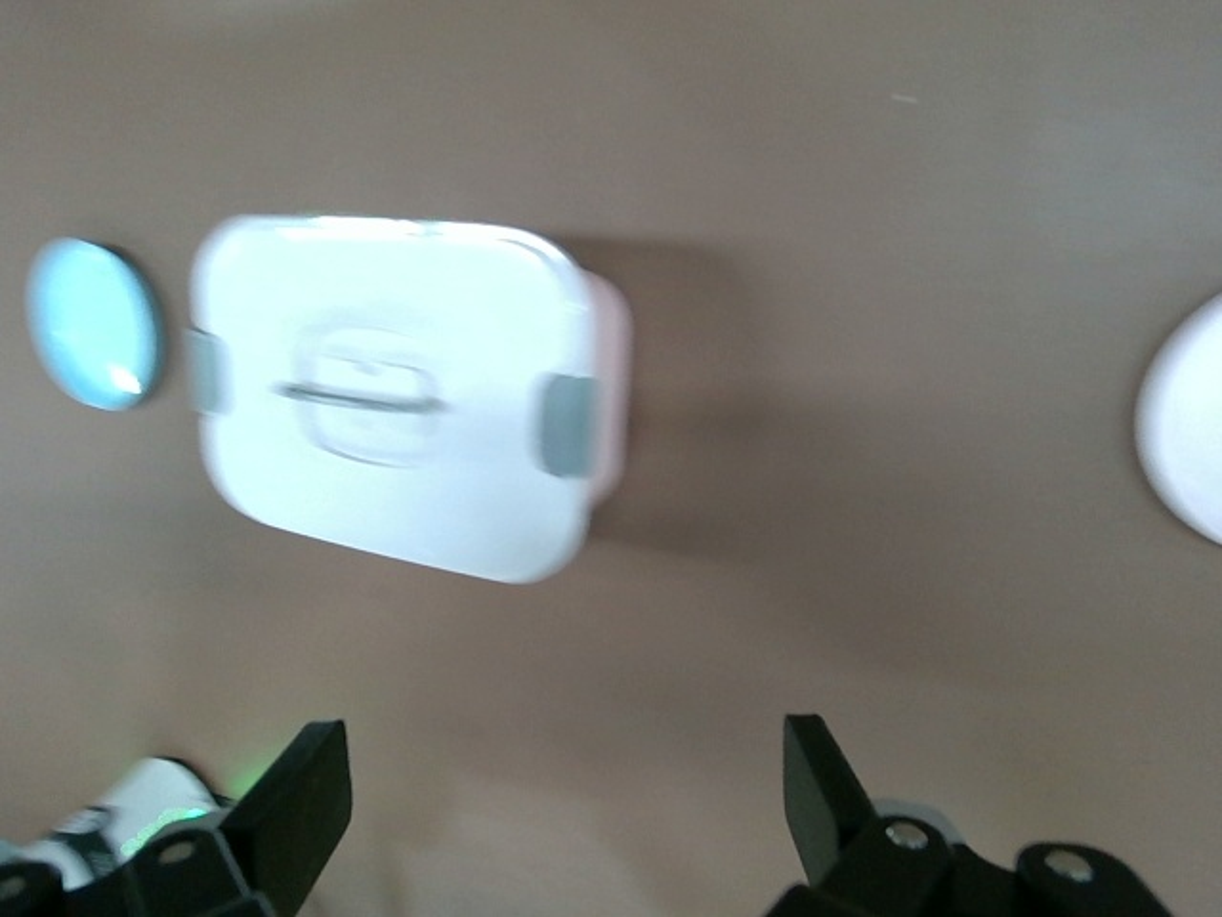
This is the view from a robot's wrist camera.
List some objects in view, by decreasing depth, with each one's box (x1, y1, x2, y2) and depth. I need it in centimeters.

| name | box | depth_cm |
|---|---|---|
| light blue round lid | [27, 239, 164, 411] | 82.8 |
| white plastic food container | [191, 216, 628, 583] | 49.7 |

